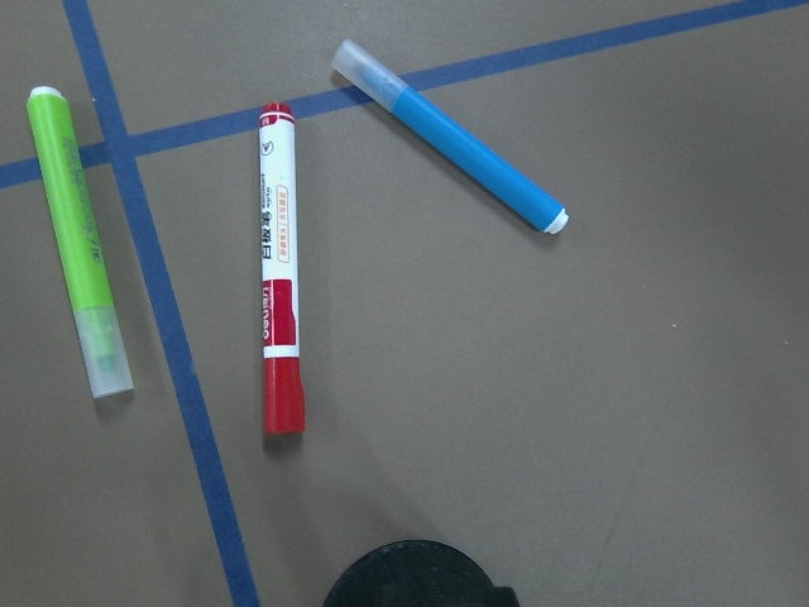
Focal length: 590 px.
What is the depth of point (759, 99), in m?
0.322
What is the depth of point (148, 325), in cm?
25.0
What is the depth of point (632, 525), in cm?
27.1
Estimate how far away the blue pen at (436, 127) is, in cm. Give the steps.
True span ≈ 13.4 cm
Edge pixels: (338, 49), (562, 227)
Span in pixels = √((562 − 338)² + (227 − 49)²) = 286 px
Depth = focal length × true span ÷ span in pixels = 590 × 13.4 ÷ 286 = 27.6 cm
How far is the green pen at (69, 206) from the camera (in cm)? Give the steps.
True span ≈ 13.4 cm
Edge pixels: (42, 86), (113, 394)
Span in pixels = √((113 − 42)² + (394 − 86)²) = 316 px
Depth = focal length × true span ÷ span in pixels = 590 × 13.4 ÷ 316 = 25.0 cm
